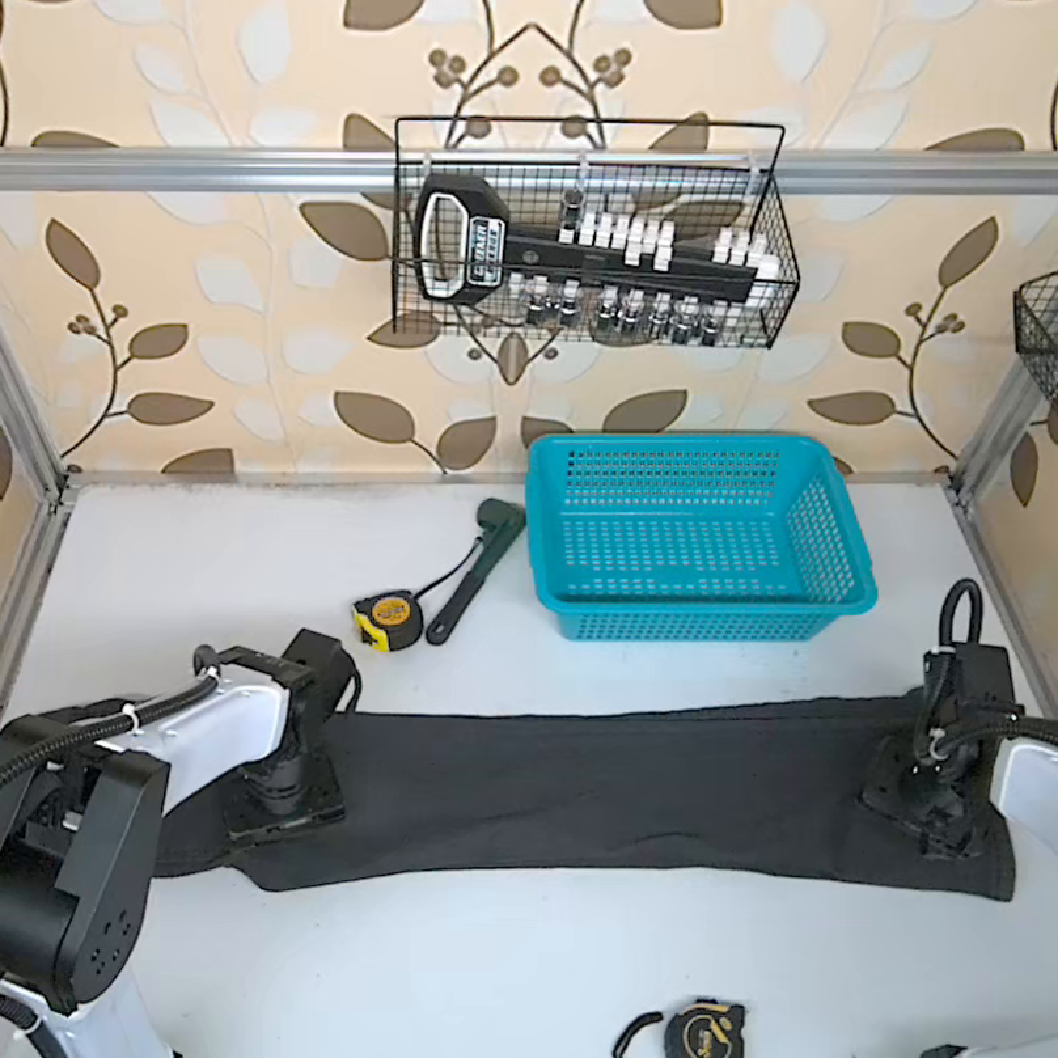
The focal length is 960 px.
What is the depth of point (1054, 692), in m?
1.087
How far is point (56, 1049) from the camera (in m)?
0.563
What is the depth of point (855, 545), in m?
1.038
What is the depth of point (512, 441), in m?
1.219
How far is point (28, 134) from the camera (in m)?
0.930
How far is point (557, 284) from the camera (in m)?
0.887
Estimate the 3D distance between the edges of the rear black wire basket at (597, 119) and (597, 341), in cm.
21.4
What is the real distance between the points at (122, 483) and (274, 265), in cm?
37.5
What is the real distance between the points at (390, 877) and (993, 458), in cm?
90.3
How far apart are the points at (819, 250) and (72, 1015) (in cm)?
96.8
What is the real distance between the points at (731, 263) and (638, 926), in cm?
60.5
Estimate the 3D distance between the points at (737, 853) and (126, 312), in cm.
85.4
